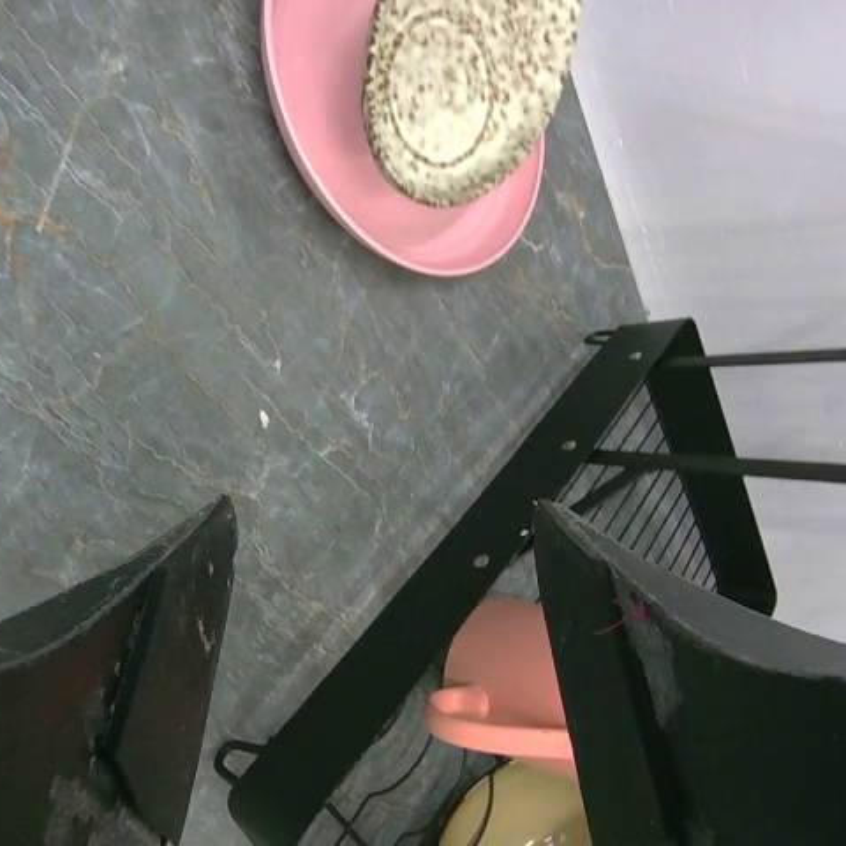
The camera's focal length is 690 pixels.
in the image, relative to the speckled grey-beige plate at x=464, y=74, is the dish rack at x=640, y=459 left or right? Right
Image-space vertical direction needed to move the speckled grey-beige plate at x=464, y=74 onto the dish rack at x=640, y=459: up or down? Down
